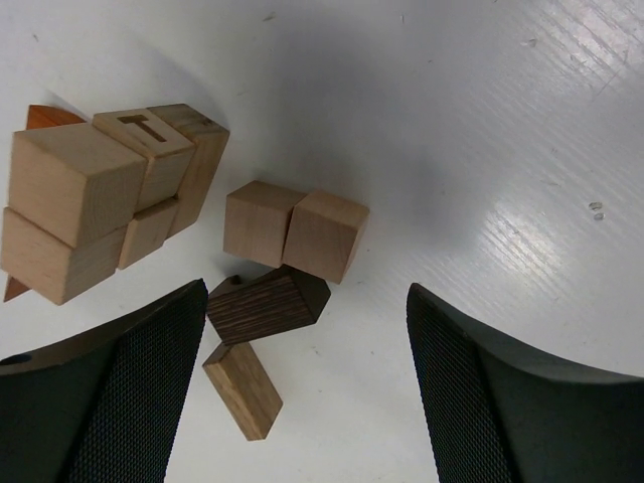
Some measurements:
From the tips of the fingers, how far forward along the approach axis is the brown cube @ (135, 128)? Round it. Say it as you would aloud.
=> Five centimetres.
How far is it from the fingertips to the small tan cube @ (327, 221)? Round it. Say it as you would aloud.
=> Four centimetres.
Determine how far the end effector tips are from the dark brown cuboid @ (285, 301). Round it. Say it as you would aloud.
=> Five centimetres.
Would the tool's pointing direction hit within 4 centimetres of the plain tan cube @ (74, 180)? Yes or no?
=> No.
